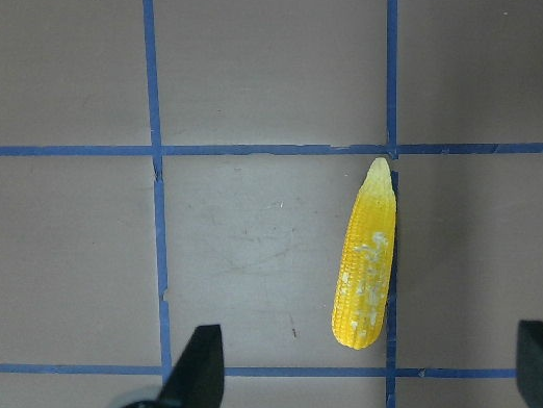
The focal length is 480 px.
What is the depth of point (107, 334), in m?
0.52
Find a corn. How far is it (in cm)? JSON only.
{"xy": [361, 294], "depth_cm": 45.6}
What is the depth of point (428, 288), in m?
0.51
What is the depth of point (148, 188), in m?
0.50
